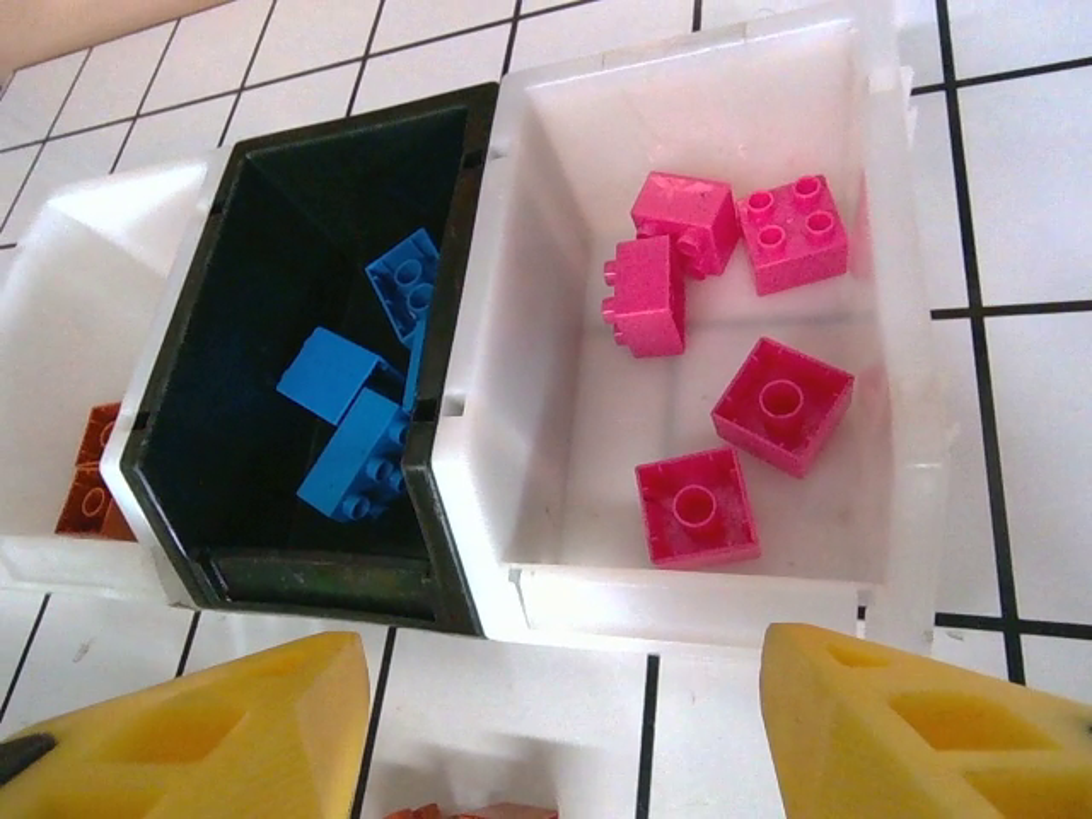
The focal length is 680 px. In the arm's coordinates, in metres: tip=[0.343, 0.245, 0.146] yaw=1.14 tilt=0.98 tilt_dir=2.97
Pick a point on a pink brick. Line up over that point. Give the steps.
Pink brick: pixel (782, 405)
Where the gripper would land: (715, 714)
Offset right in the image ≈ 0.035 m
Offset up in the image ≈ 0.087 m
Image right, in the arm's axes = (cos(yaw), sin(yaw)) = (cos(1.14), sin(1.14)) = (0.418, 0.909)
Image up, in the arm's axes = (-sin(yaw), cos(yaw)) = (-0.909, 0.418)
Move = offset right × image right + offset up × image up = 0.035 × (0.418, 0.909) + 0.087 × (-0.909, 0.418) = (-0.064, 0.068) m
Target = tip + move = (0.343, 0.245) + (-0.064, 0.068) = (0.279, 0.313) m
Distance to move = √((-0.064)² + 0.068²) = 0.093 m
Lined up before the move (within 0.02 m)? 0.093 ≥ 0.02, so no
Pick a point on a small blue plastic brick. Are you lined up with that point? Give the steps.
Small blue plastic brick: pixel (331, 367)
Where the gripper would land: (715, 714)
Offset right in the image ≈ -0.128 m
Offset up in the image ≈ 0.127 m
Image right, in the arm's axes = (cos(yaw), sin(yaw)) = (cos(1.14), sin(1.14)) = (0.418, 0.909)
Image up, in the arm's axes = (-sin(yaw), cos(yaw)) = (-0.909, 0.418)
Move = offset right × image right + offset up × image up = -0.128 × (0.418, 0.909) + 0.127 × (-0.909, 0.418) = (-0.169, -0.063) m
Target = tip + move = (0.343, 0.245) + (-0.169, -0.063) = (0.174, 0.182) m
Distance to move = √((-0.169)² + (-0.063)²) = 0.180 m
Lined up (within 0.02 m)? 0.180 ≥ 0.02, so no
